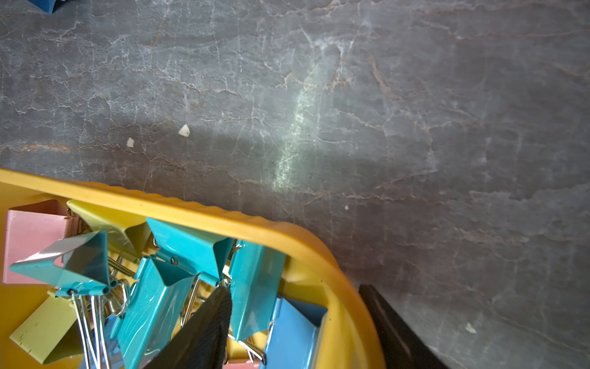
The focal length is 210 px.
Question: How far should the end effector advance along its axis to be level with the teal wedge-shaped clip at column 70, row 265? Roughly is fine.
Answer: 2 cm.

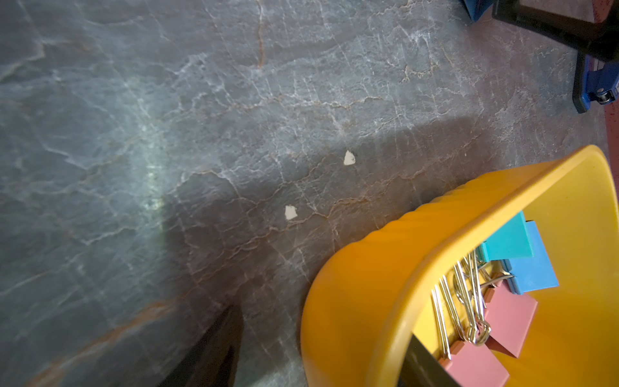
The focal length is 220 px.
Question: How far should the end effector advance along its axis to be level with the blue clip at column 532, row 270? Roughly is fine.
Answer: 7 cm.

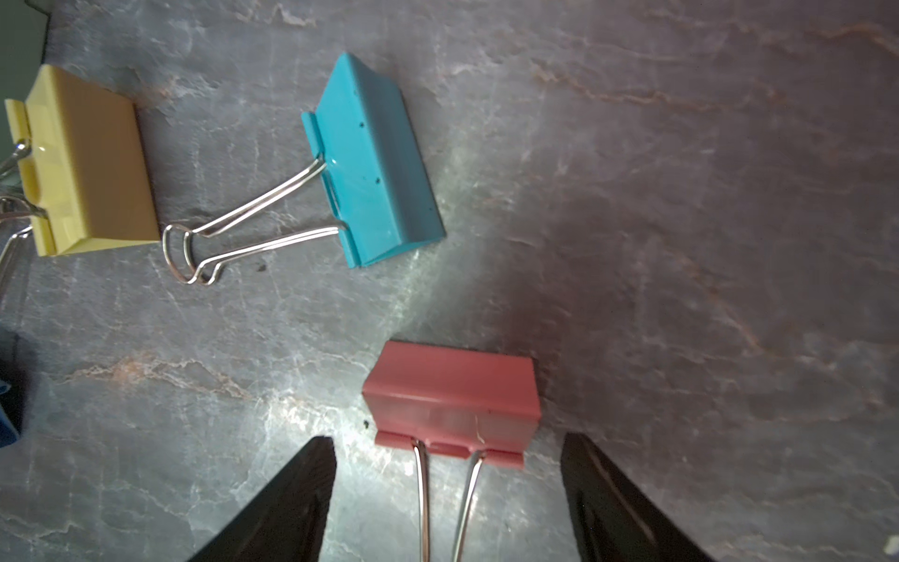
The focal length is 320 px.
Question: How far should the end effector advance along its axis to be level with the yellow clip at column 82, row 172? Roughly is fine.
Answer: 4 cm.

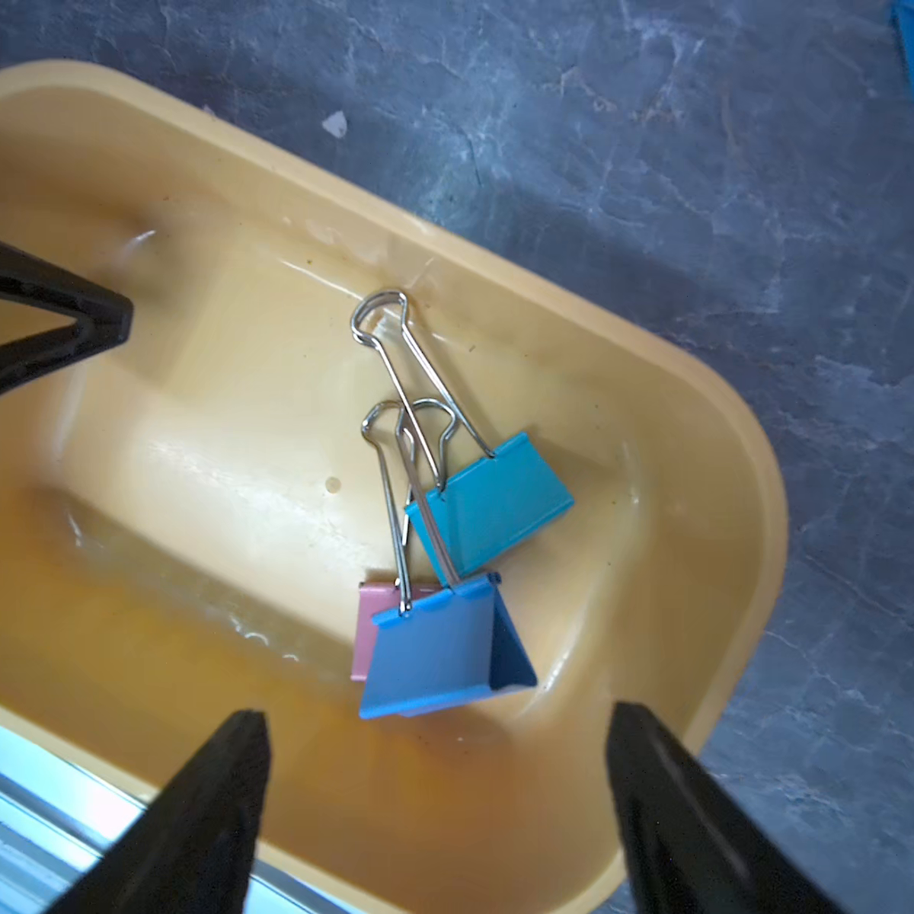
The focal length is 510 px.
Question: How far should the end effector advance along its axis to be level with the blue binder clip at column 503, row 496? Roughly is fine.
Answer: 10 cm.

